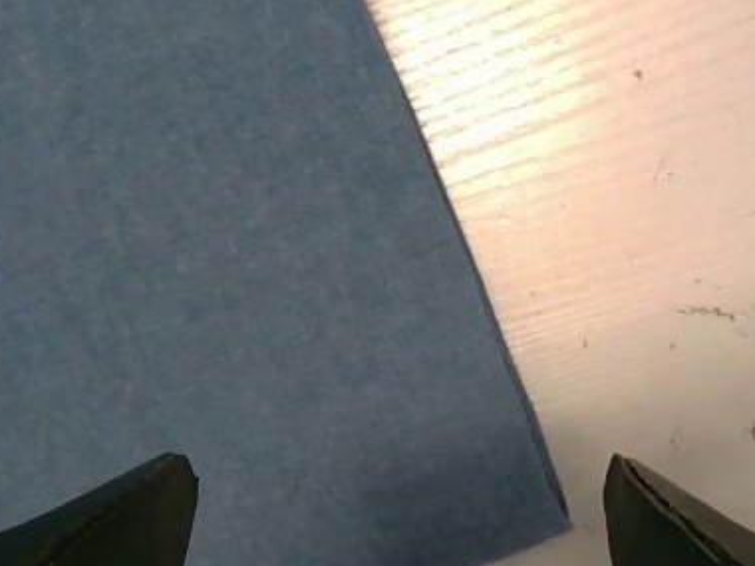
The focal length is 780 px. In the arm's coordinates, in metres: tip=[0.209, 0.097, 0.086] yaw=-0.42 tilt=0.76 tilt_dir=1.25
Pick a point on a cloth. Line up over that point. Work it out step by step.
Cloth: at (124, 215)
Where the gripper would land: (437, 413)
Gap right in the image ≈ -0.091 m
Gap up in the image ≈ 0.057 m
Image right, in the arm's axes = (cos(yaw), sin(yaw)) = (cos(-0.42), sin(-0.42)) = (0.913, -0.408)
Image up, in the arm's axes = (-sin(yaw), cos(yaw)) = (0.408, 0.913)
Move = gap right × image right + gap up × image up = -0.091 × (0.913, -0.408) + 0.057 × (0.408, 0.913) = (-0.060, 0.089) m
Target = tip + move = (0.209, 0.097) + (-0.060, 0.089) = (0.149, 0.186) m
Distance to move = √((-0.060)² + 0.089²) = 0.107 m
Lined up before the move (within 0.02 m)? 0.107 ≥ 0.02, so no
